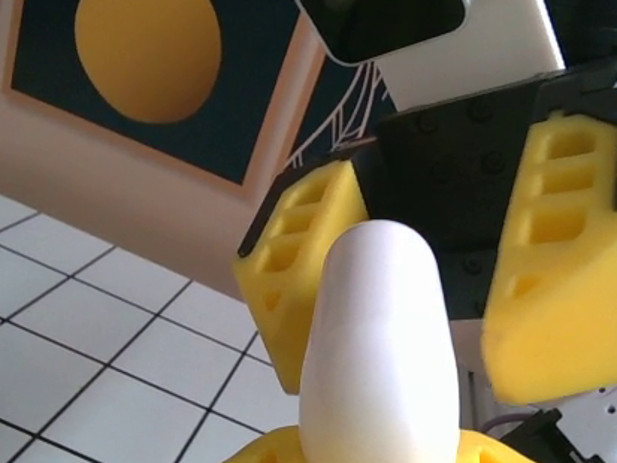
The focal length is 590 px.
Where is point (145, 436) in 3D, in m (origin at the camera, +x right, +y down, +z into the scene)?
(-0.131, 0.167, 0.483)

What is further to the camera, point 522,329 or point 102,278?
point 102,278

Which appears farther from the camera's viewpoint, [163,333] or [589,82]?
[163,333]

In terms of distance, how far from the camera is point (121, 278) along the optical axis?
2.195 ft

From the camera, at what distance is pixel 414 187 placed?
6.97 inches

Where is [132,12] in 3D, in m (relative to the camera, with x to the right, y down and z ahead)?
(-0.200, -0.249, 0.701)

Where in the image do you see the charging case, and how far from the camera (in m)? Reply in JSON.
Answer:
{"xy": [383, 372], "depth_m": 0.073}

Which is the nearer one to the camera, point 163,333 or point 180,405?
point 180,405

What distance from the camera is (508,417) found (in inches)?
20.40

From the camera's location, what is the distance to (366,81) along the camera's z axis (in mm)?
674

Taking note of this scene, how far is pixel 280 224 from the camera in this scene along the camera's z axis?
0.504ft

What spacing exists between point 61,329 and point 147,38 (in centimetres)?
34.8

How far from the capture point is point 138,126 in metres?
0.742

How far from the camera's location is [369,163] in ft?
0.559

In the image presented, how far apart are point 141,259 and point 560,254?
669mm

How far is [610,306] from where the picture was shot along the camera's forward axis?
0.096 m

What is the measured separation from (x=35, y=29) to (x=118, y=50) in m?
0.103

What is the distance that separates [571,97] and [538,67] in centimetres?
2.9
